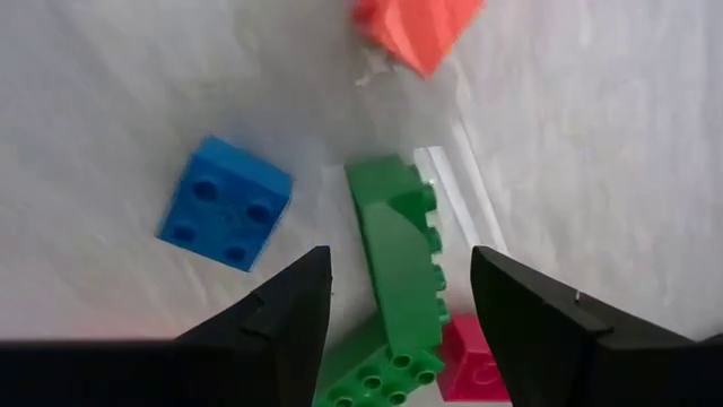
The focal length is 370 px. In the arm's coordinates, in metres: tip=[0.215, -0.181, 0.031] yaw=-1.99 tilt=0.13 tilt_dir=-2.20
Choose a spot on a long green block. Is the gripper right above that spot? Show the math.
Long green block: pixel (394, 266)
Where the gripper would land: (392, 254)
Gap right in the image: about 0.001 m
Gap up in the image: about -0.005 m
Image right, in the arm's axes = (cos(yaw), sin(yaw)) = (cos(-1.99), sin(-1.99)) = (-0.407, -0.913)
Image up, in the arm's axes = (-sin(yaw), cos(yaw)) = (0.913, -0.407)
Move = gap right * image right + gap up * image up = 0.001 * (-0.407, -0.913) + (-0.005) * (0.913, -0.407) = (-0.005, 0.001) m
Goal = tip + move = (0.215, -0.181) + (-0.005, 0.001) = (0.210, -0.180) m
Length of the move = sqrt((-0.005)^2 + 0.001^2) = 0.005 m
Lined up (within 0.02 m)? 0.005 < 0.02, so yes
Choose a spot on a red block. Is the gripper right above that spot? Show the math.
Red block: pixel (465, 361)
Where the gripper would land: (392, 254)
Gap right in the image: about 0.037 m
Gap up in the image: about -0.063 m
Image right, in the arm's axes = (cos(yaw), sin(yaw)) = (cos(-1.99), sin(-1.99)) = (-0.407, -0.913)
Image up, in the arm's axes = (-sin(yaw), cos(yaw)) = (0.913, -0.407)
Move = gap right * image right + gap up * image up = 0.037 * (-0.407, -0.913) + (-0.063) * (0.913, -0.407) = (-0.073, -0.008) m
Goal = tip + move = (0.215, -0.181) + (-0.073, -0.008) = (0.142, -0.189) m
Length of the move = sqrt((-0.073)^2 + (-0.008)^2) = 0.073 m
Lined up (within 0.02 m)? 0.073 >= 0.02, so no
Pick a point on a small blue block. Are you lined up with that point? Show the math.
Small blue block: pixel (224, 202)
Where the gripper would land: (392, 254)
Gap right in the image: about -0.052 m
Gap up in the image: about 0.015 m
Image right, in the arm's axes = (cos(yaw), sin(yaw)) = (cos(-1.99), sin(-1.99)) = (-0.407, -0.913)
Image up, in the arm's axes = (-sin(yaw), cos(yaw)) = (0.913, -0.407)
Move = gap right * image right + gap up * image up = -0.052 * (-0.407, -0.913) + 0.015 * (0.913, -0.407) = (0.035, 0.041) m
Goal = tip + move = (0.215, -0.181) + (0.035, 0.041) = (0.250, -0.140) m
Length of the move = sqrt(0.035^2 + 0.041^2) = 0.054 m
Lined up (within 0.02 m)? 0.054 >= 0.02, so no
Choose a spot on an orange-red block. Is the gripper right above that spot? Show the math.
Orange-red block: pixel (412, 27)
Where the gripper would land: (392, 254)
Gap right in the image: about 0.002 m
Gap up in the image: about 0.064 m
Image right, in the arm's axes = (cos(yaw), sin(yaw)) = (cos(-1.99), sin(-1.99)) = (-0.407, -0.913)
Image up, in the arm's axes = (-sin(yaw), cos(yaw)) = (0.913, -0.407)
Move = gap right * image right + gap up * image up = 0.002 * (-0.407, -0.913) + 0.064 * (0.913, -0.407) = (0.058, -0.028) m
Goal = tip + move = (0.215, -0.181) + (0.058, -0.028) = (0.273, -0.209) m
Length of the move = sqrt(0.058^2 + (-0.028)^2) = 0.064 m
Lined up (within 0.02 m)? 0.064 >= 0.02, so no
